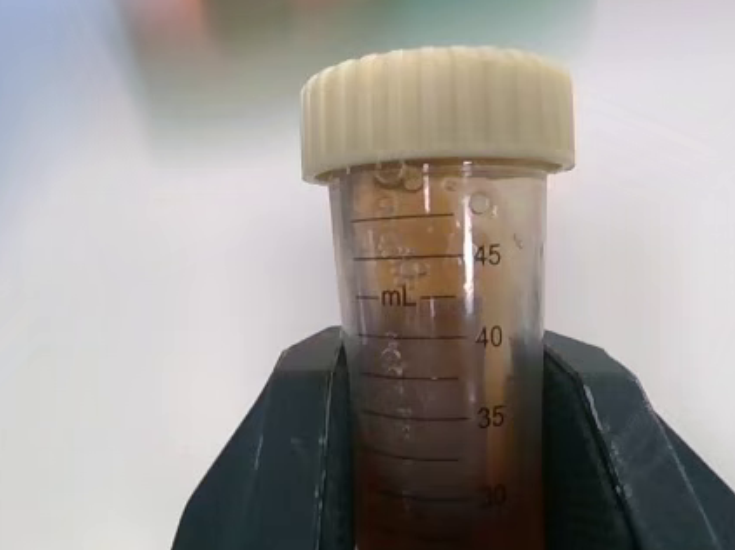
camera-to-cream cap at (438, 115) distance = 2.9 inches.
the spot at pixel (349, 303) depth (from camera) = 3.3 inches.
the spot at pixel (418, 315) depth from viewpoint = 3.0 inches.
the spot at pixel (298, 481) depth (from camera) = 2.5 inches.
